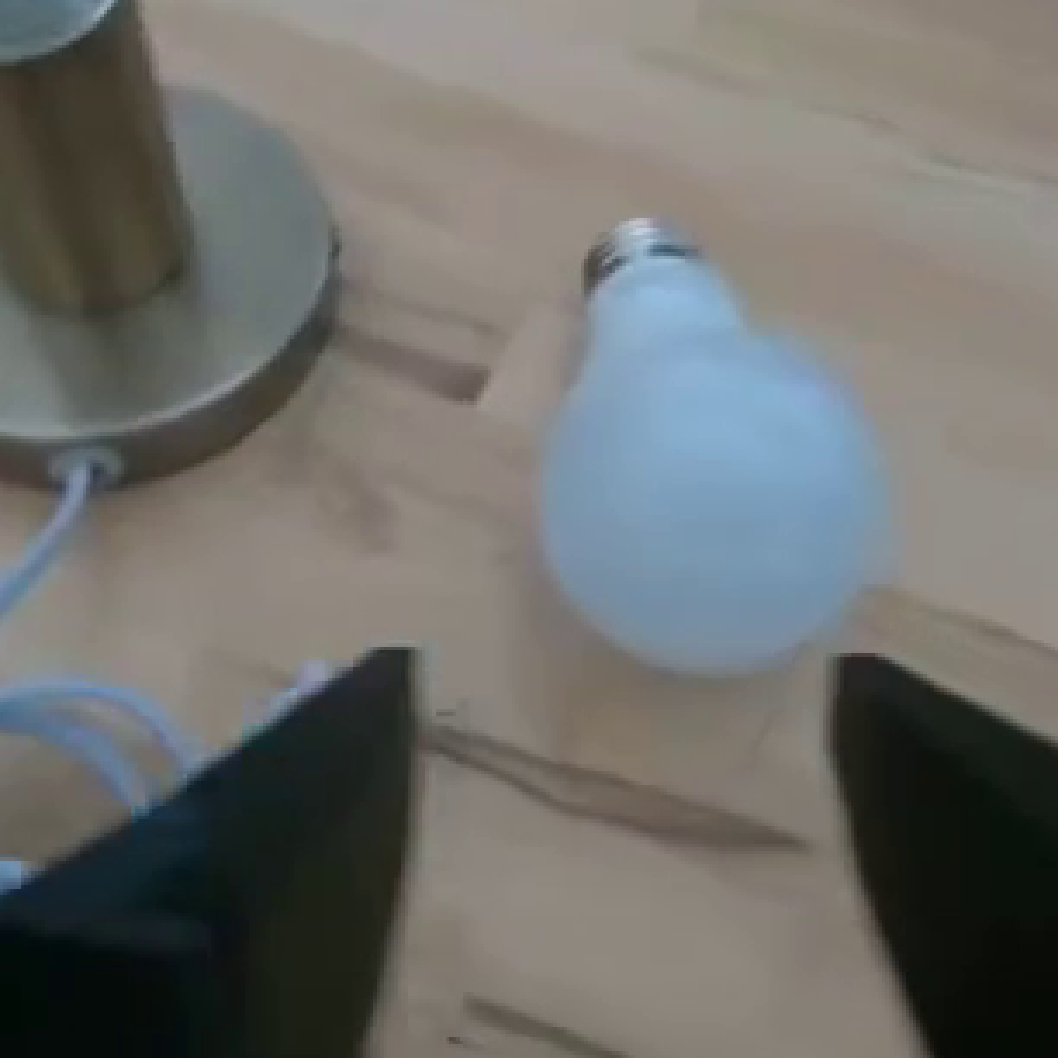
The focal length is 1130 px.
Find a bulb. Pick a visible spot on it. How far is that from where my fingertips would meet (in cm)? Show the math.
Where the fingertips would meet: at (639, 686), depth ≈ 10.9 cm
Bulb: at (713, 468), depth ≈ 17.2 cm
Ahead = object depth − fingertip depth = 17.2 − 10.9 = 6.3 cm
Right of the fingertips ≈ 1.7 cm
Down from the fingertips ≈ -2.3 cm
Straight-line distance = √(ahead² + right² + down²) = √(6.3² + 1.7² + (-2.3)²) = 6.9 cm
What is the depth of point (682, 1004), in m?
0.185
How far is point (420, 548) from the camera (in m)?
0.222
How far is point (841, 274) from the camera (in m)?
0.266
